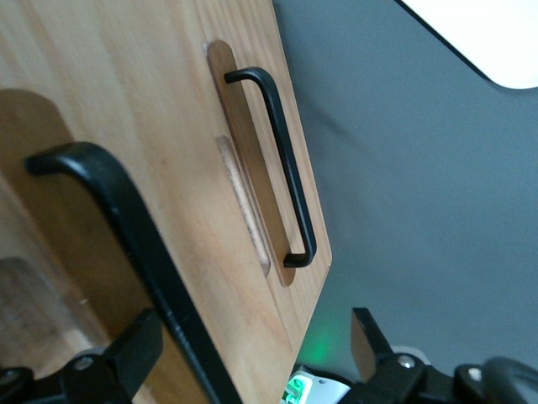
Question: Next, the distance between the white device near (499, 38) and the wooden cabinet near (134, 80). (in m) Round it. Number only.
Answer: 0.28

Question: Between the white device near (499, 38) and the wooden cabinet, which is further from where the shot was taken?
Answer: white device

